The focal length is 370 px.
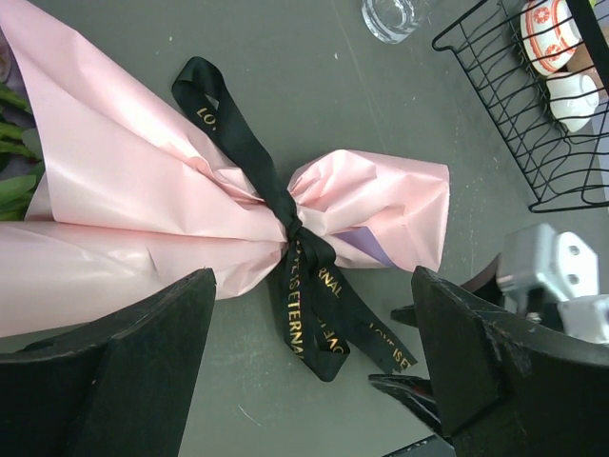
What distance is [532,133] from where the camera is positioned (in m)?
0.563

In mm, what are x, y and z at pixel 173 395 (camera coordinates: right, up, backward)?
(-39, -48, -107)

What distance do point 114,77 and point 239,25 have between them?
15.6 cm

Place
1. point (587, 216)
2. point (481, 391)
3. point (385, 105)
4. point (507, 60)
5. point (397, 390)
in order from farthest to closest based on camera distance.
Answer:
1. point (587, 216)
2. point (507, 60)
3. point (385, 105)
4. point (397, 390)
5. point (481, 391)

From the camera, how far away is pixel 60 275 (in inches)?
7.51

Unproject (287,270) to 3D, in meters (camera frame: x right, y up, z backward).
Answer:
(-0.016, -0.031, -0.282)

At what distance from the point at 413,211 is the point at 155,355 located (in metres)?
0.299

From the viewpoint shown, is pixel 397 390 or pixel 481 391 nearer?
pixel 481 391

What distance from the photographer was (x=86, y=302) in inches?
7.86

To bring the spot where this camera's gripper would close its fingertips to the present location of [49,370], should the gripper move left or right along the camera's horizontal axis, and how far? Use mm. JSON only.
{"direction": "left", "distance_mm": 42}

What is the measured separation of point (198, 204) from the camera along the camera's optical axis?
0.231m

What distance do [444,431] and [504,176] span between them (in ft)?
1.590

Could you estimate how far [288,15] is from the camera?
0.365 meters

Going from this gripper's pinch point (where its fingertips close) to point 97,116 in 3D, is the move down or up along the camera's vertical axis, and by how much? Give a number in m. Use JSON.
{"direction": "up", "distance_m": 0.077}

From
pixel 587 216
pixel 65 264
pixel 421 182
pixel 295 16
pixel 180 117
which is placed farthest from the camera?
pixel 587 216

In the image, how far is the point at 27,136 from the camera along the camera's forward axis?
0.200 m

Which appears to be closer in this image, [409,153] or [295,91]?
[295,91]

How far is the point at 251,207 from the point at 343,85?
20.0 centimetres

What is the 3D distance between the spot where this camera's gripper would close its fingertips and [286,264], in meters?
0.132

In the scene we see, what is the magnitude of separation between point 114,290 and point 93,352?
148 mm

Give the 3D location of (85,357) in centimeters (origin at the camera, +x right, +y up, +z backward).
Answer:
(-4.1, -2.3, -6.6)

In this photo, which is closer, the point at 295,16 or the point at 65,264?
the point at 65,264

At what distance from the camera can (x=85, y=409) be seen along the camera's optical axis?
0.066 m

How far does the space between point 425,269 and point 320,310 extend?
0.204 meters

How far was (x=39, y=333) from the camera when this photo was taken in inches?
9.07

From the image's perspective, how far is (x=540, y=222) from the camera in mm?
545

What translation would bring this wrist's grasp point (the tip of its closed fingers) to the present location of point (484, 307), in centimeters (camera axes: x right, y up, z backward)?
(4.6, -0.2, 4.9)
